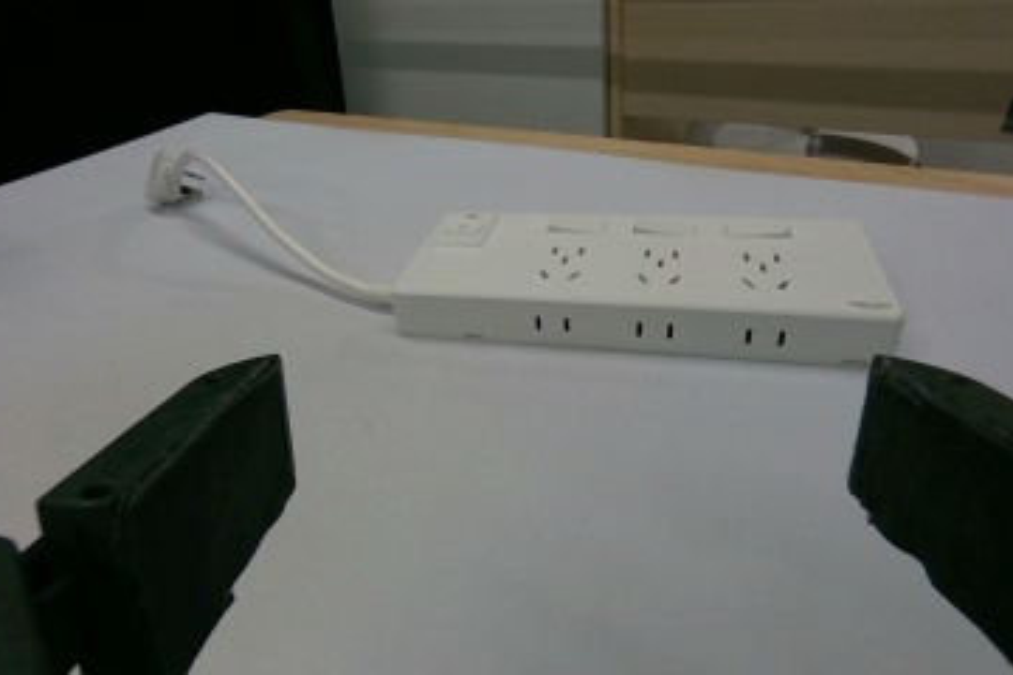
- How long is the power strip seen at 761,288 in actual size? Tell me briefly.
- Maybe 20.9 cm.
